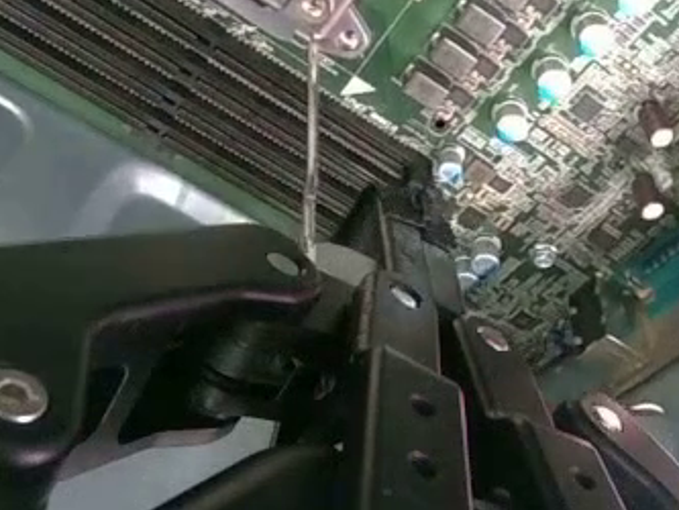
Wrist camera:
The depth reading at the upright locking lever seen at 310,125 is 208 mm.
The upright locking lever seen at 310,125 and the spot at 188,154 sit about 39 mm from each other.
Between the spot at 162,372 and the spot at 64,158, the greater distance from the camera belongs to the spot at 64,158.
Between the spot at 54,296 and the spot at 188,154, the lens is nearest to the spot at 54,296.
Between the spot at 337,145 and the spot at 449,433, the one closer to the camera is the spot at 449,433.
